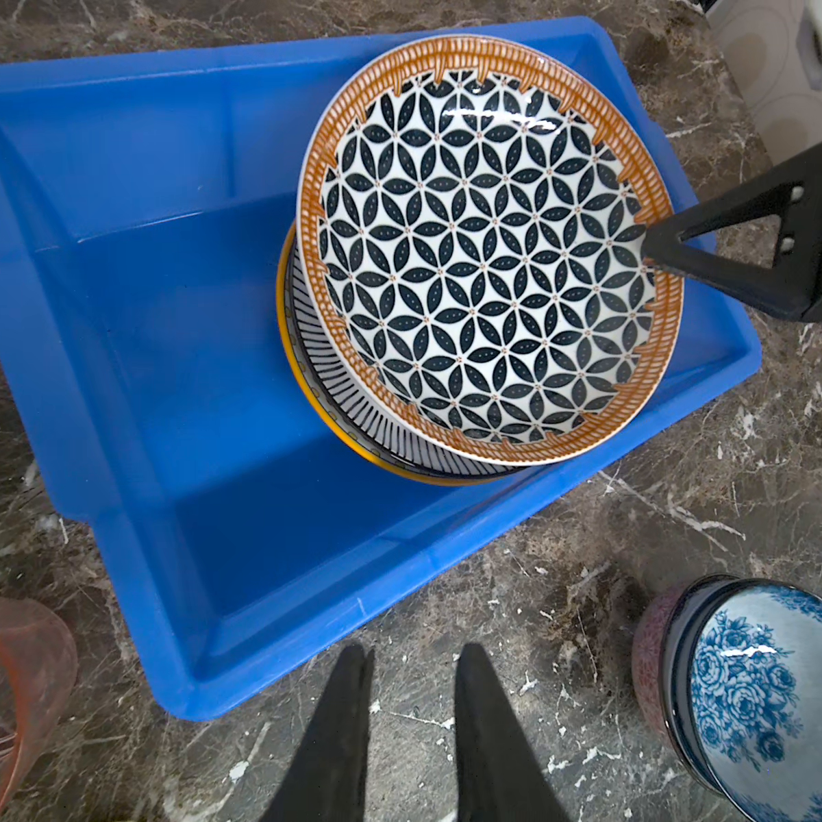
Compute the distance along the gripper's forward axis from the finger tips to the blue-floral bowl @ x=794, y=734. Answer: 10.2 centimetres or so.
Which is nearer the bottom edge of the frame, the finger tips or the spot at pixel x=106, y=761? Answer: The spot at pixel x=106, y=761 is nearer the bottom of the frame than the finger tips.
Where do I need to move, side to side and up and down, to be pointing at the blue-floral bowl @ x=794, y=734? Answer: 23.4 centimetres right and 20.0 centimetres down.
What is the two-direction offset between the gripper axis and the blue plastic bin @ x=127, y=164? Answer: 13.9 centimetres left and 8.8 centimetres up to line up with the blue plastic bin.
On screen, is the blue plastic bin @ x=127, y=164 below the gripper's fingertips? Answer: No.
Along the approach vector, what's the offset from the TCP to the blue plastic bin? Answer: 19.8 centimetres forward.
